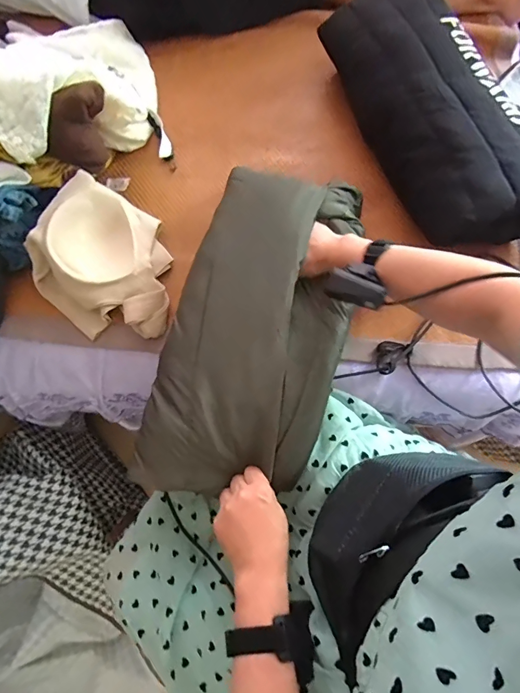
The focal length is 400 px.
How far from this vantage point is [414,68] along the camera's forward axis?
1.946 feet

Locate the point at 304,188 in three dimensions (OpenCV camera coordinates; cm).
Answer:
(6.2, -22.0, 55.3)

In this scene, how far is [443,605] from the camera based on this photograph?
254 millimetres

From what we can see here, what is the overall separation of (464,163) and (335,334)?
0.998 feet

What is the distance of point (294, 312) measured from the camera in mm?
514

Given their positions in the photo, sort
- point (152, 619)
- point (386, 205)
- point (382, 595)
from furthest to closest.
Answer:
point (386, 205)
point (152, 619)
point (382, 595)

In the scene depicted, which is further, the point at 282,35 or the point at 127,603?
the point at 282,35

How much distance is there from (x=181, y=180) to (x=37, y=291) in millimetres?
301

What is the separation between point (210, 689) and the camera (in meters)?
0.487

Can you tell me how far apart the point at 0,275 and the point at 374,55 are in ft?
2.205

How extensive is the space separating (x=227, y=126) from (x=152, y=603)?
0.765m

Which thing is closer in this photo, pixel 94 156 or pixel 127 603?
pixel 127 603

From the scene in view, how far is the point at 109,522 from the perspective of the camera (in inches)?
34.59

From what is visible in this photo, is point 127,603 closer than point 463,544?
No

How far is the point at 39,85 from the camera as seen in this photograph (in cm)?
51.9

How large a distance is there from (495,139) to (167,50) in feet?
2.012

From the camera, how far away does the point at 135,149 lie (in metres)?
0.700

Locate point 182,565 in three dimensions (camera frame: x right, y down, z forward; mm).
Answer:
(-107, 302, 542)

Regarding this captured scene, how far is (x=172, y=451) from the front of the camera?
0.486m

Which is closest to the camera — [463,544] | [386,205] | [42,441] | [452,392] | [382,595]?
[463,544]

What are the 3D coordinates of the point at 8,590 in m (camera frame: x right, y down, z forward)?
(-0.535, 0.518, 0.831)

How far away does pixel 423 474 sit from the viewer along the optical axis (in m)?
0.433
